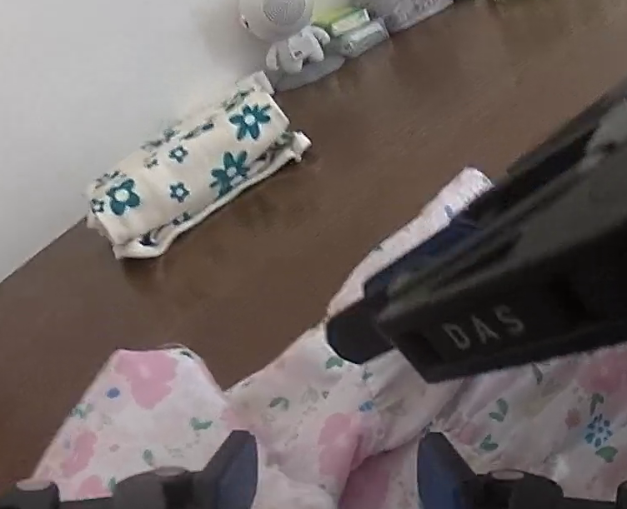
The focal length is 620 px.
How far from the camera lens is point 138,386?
0.21 m

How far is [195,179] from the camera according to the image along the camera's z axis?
0.46m

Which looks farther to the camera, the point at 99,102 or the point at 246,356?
the point at 99,102

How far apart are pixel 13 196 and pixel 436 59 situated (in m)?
0.46

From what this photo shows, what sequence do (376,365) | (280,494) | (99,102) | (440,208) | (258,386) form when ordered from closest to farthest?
(280,494)
(376,365)
(258,386)
(440,208)
(99,102)

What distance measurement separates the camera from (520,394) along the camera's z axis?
18.2 cm

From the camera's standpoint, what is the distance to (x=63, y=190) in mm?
643

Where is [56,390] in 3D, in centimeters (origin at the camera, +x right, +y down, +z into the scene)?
(-16.3, 8.3, 36.2)

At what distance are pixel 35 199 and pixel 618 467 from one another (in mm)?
630

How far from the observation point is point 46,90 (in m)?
0.60

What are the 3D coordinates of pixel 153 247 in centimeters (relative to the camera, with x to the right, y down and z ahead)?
(-12.0, -0.6, 45.6)

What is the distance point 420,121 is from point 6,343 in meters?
0.37

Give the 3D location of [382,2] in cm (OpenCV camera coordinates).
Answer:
(7.8, -29.6, 68.5)

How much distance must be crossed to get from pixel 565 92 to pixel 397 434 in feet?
0.94

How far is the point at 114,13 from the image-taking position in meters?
0.62

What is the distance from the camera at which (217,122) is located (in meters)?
0.47

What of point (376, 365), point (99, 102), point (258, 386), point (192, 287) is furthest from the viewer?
point (99, 102)

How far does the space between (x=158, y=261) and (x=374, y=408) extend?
282 mm

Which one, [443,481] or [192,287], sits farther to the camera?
[192,287]

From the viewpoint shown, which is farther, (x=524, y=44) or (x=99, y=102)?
(x=99, y=102)

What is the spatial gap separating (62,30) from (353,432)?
572mm

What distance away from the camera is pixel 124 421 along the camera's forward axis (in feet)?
0.66

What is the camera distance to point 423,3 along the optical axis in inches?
27.20
